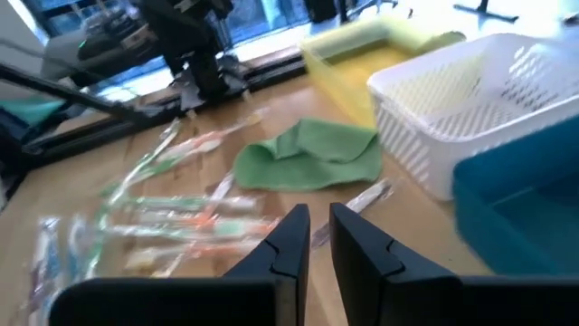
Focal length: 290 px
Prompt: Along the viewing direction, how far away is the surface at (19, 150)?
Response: 490 millimeters.

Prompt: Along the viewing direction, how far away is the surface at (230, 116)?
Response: 502 millimeters.

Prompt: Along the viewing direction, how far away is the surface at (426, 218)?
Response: 275 millimeters.

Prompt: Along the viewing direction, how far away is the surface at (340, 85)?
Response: 403 millimeters.

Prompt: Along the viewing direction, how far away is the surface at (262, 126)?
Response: 458 millimeters.

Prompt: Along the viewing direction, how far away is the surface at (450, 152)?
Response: 235 millimeters.

